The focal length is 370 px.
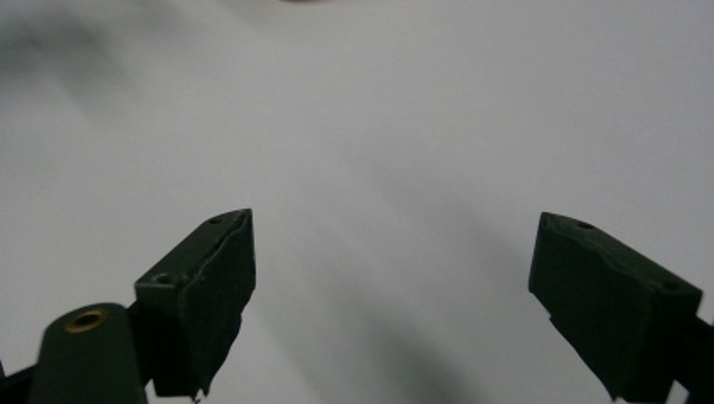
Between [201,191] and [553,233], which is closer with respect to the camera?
[553,233]

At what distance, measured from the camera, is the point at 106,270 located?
183mm

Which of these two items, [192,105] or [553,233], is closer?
[553,233]

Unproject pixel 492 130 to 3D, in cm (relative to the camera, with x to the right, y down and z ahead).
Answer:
(7.6, -4.0, 20.4)

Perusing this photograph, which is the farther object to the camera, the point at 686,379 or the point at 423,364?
the point at 423,364

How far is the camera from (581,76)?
220 mm

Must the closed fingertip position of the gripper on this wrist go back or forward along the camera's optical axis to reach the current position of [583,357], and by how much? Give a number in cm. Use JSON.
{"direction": "back", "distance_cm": 3.3}

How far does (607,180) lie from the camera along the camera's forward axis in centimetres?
17.8

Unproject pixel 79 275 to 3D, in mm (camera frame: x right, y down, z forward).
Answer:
(-140, 37, 183)

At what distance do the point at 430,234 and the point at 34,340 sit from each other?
0.617 feet

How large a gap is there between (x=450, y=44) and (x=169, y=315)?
0.248 metres

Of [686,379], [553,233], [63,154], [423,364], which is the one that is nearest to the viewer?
[686,379]

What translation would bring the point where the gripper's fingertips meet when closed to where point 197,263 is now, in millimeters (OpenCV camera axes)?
(-39, 5, -44)

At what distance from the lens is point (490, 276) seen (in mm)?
158

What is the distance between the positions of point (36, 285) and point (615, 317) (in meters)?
0.240

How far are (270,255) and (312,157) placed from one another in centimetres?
6.2

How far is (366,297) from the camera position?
0.524 feet

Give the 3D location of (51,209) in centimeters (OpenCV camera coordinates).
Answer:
(-17.6, 0.5, 21.0)

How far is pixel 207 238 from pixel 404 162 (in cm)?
13.7

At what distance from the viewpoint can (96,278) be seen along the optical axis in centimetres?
18.1

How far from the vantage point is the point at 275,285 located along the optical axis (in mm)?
168

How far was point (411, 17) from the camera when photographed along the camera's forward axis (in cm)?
27.4

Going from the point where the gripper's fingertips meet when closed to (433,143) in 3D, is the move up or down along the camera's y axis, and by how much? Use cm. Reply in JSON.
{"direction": "up", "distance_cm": 3.9}

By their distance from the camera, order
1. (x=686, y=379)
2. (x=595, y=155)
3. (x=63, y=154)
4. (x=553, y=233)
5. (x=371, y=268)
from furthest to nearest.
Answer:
(x=63, y=154), (x=595, y=155), (x=371, y=268), (x=553, y=233), (x=686, y=379)

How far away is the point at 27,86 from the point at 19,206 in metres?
0.128

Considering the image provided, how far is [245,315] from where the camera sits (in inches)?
6.35

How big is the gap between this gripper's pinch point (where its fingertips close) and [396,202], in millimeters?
74
